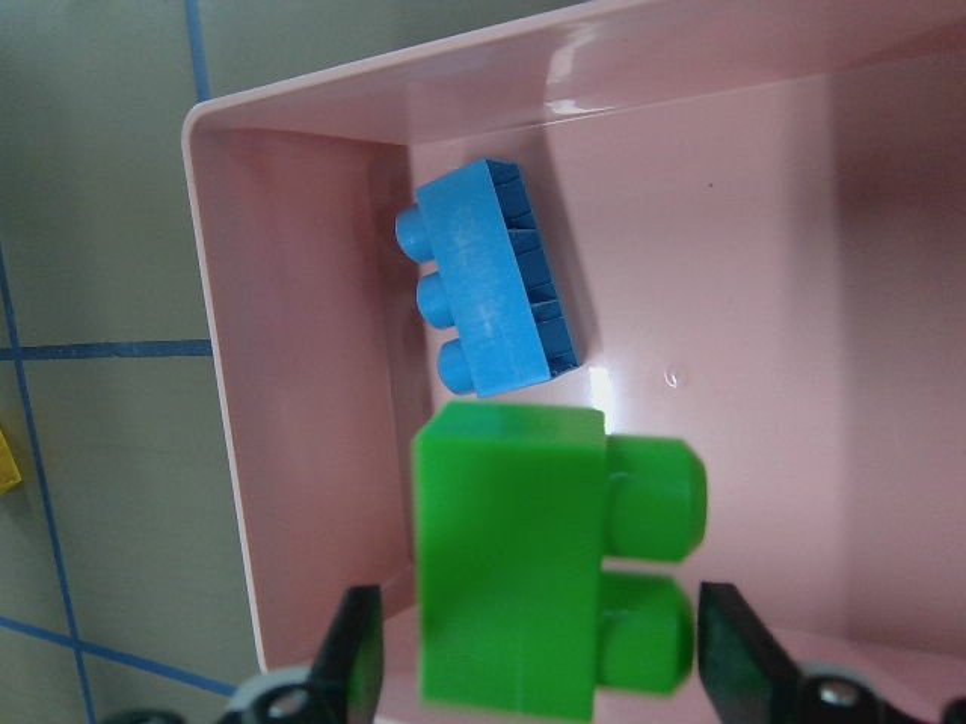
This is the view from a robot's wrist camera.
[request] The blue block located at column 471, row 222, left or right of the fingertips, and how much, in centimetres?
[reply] Best guess: 1.8 cm left.
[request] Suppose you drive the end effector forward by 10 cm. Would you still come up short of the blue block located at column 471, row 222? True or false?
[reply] true
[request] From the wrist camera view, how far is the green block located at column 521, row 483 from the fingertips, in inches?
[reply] Estimated at 1.5 in.
